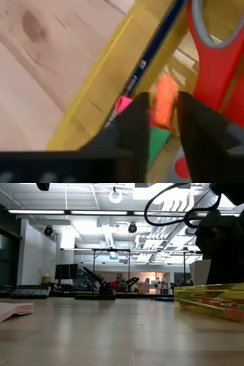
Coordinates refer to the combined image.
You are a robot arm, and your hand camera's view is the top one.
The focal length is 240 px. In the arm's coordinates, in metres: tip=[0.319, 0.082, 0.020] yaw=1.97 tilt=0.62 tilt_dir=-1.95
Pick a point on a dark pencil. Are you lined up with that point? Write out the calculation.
Dark pencil: at (162, 24)
Going straight down, the gripper lands at: (166, 100)
Error right in the image ≈ -0.013 m
Error up in the image ≈ 0.042 m
Image right, in the arm's axes = (cos(yaw), sin(yaw)) = (cos(1.97), sin(1.97)) = (-0.389, 0.921)
Image up, in the arm's axes = (-sin(yaw), cos(yaw)) = (-0.921, -0.389)
Move = error right × image right + error up × image up = -0.013 × (-0.389, 0.921) + 0.042 × (-0.921, -0.389) = (-0.034, -0.028) m
New position = tip + move = (0.319, 0.082) + (-0.034, -0.028) = (0.285, 0.054) m
Length of the move = √((-0.034)² + (-0.028)²) = 0.044 m
Lined up (within 0.02 m)? 0.044 ≥ 0.02, so no
